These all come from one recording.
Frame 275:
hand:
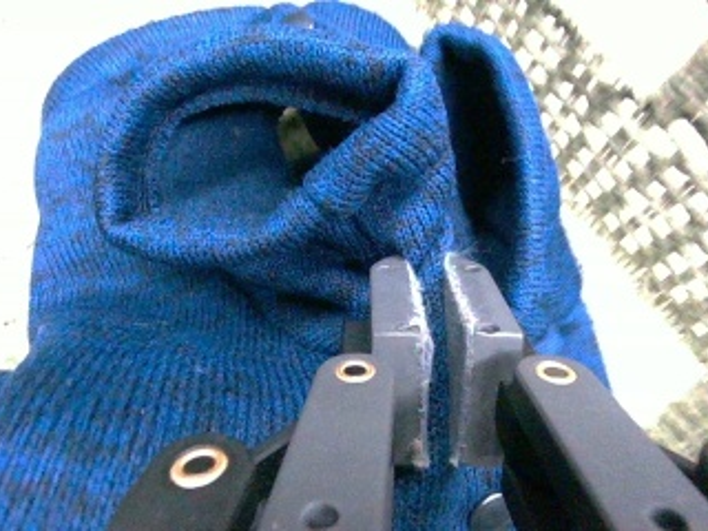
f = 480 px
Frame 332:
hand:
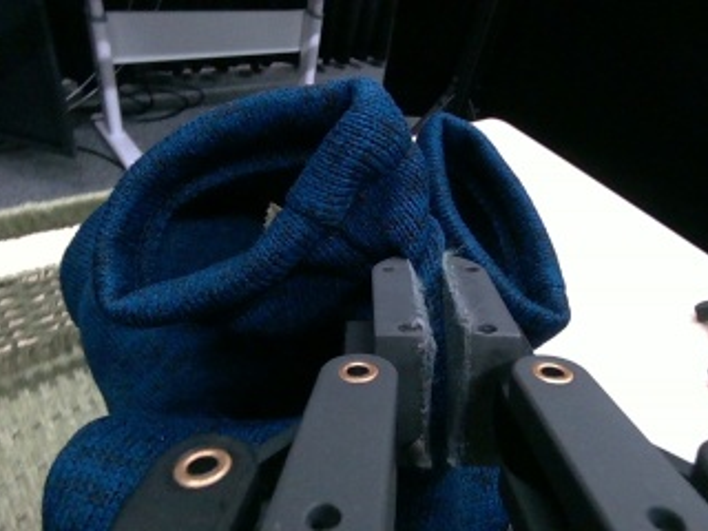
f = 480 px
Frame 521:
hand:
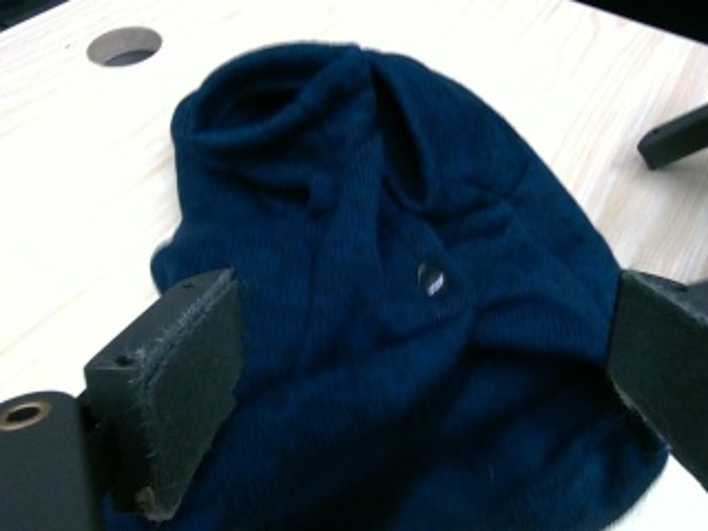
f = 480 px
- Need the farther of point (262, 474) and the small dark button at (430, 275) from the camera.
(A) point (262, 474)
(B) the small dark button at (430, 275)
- (B)
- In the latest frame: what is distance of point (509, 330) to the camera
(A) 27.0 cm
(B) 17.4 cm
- (B)
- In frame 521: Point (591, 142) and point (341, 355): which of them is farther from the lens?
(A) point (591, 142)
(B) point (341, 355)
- (A)
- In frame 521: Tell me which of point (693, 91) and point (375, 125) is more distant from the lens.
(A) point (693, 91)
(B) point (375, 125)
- (A)
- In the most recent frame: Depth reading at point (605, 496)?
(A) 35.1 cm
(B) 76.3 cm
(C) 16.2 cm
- (C)
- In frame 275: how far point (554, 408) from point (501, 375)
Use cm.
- 1.7 cm.
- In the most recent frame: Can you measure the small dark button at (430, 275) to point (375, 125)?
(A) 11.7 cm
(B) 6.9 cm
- (B)
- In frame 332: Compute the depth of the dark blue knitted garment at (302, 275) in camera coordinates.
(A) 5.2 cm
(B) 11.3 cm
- (B)
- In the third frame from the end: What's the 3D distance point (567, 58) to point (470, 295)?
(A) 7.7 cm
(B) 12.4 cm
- (B)
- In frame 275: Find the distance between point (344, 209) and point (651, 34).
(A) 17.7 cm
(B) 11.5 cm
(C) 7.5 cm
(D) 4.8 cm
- (B)
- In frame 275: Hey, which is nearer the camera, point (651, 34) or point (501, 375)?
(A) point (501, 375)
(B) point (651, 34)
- (A)
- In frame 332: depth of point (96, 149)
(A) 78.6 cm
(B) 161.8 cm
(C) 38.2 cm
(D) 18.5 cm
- (B)
